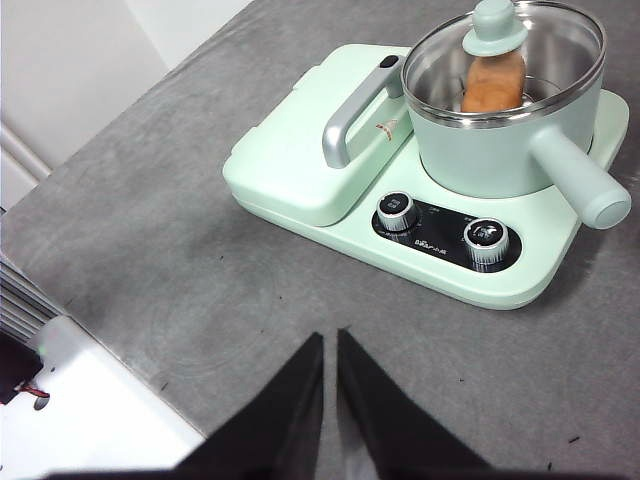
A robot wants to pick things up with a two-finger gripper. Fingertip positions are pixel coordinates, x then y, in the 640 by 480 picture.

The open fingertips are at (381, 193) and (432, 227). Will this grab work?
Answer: Yes

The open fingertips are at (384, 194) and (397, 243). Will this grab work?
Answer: Yes

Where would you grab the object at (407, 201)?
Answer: [[374, 200], [431, 221]]

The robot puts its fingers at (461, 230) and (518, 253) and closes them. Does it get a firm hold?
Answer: Yes

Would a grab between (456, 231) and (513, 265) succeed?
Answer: Yes

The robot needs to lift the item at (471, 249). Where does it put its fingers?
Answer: [[452, 247], [524, 241]]

